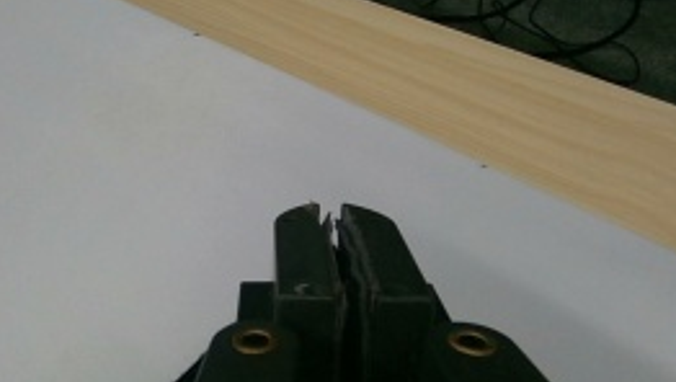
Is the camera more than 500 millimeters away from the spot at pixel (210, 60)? No
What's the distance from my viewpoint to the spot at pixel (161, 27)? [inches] About 14.4 inches
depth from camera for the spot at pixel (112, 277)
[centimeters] About 25.8 centimeters
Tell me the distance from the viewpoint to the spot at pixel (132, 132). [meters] About 0.312 meters
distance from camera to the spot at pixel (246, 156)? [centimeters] About 29.2 centimeters
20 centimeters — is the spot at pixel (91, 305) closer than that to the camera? No
